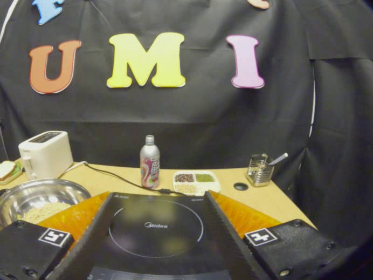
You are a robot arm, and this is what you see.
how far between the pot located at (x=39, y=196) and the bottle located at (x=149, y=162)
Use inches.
14.7 in
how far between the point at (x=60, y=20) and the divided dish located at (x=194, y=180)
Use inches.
45.3 in
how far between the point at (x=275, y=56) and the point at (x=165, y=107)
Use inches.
25.6 in
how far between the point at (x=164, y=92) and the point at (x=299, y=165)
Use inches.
35.8 in
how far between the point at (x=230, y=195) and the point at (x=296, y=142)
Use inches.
23.4 in
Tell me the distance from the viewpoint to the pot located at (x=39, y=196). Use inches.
13.4 in
